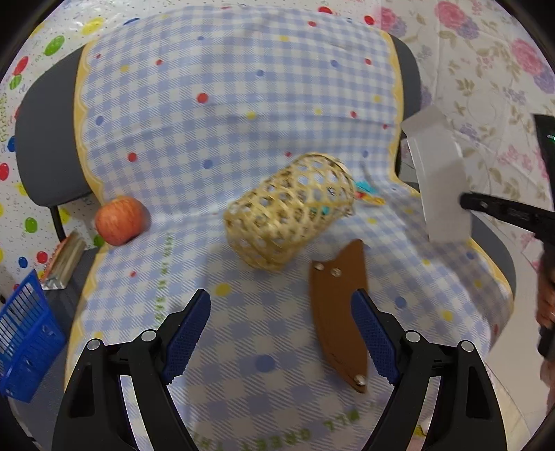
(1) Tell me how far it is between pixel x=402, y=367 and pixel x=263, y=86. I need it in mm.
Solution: ~331 mm
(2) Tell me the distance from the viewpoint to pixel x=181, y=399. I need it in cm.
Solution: ~11.3 cm
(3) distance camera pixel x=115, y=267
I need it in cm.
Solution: ~22.1 cm
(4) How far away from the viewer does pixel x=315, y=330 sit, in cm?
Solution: ~15.8 cm
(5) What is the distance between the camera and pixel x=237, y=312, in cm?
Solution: ~17.0 cm
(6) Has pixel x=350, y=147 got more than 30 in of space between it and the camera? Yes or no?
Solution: no
